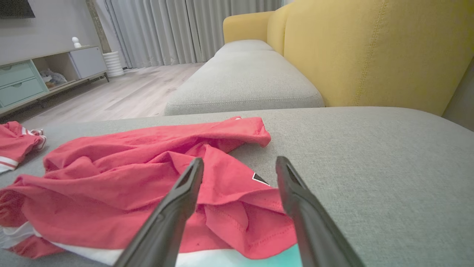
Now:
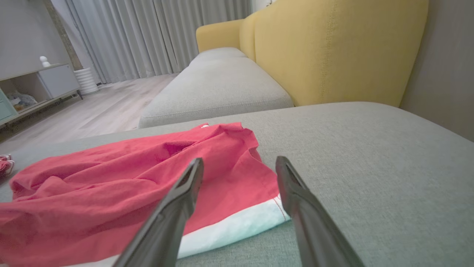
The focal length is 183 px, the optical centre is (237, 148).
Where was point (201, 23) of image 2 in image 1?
[229, 13]
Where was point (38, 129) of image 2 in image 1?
[66, 107]
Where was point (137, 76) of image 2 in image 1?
[162, 63]
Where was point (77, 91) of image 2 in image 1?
[104, 73]
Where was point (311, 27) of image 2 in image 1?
[355, 22]
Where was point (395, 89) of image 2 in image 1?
[440, 98]
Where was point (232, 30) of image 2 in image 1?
[260, 22]
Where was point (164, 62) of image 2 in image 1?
[189, 51]
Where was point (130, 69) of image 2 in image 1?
[156, 55]
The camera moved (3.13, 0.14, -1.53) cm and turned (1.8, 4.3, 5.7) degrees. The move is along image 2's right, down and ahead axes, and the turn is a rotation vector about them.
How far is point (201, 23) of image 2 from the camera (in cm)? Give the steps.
Same point in image 1: (229, 13)
Lens distortion: small
Without the rotation = (229, 13) rotated by (-1.8, -4.3, -5.7) degrees = (203, 23)
Shift in x = 203 - 201 = 2 px, too small to triangulate
Estimated depth ≈ 303.8 cm
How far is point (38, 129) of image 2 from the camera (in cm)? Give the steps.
Same point in image 1: (66, 107)
Lens distortion: too large to triangulate
Estimated depth ≈ 168.6 cm
